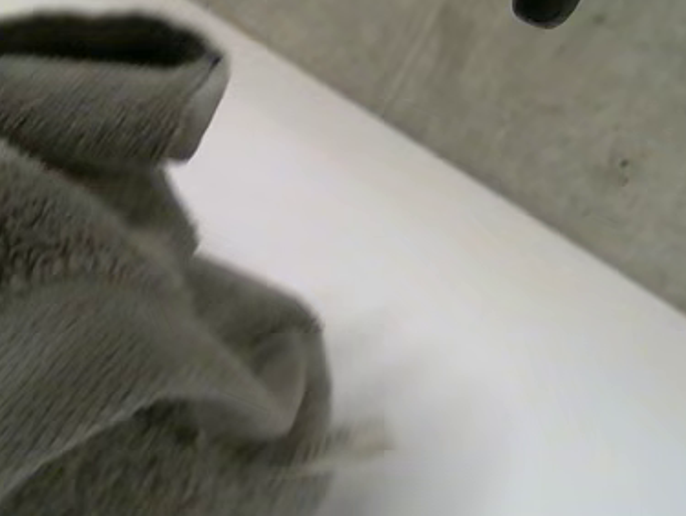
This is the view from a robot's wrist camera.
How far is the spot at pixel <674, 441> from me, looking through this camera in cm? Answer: 43.4
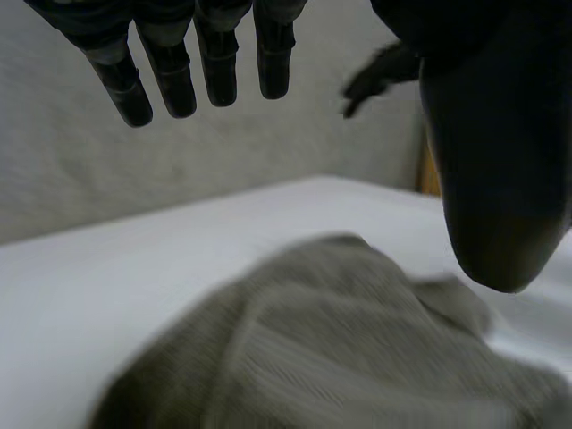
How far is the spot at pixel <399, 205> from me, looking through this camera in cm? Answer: 74.7
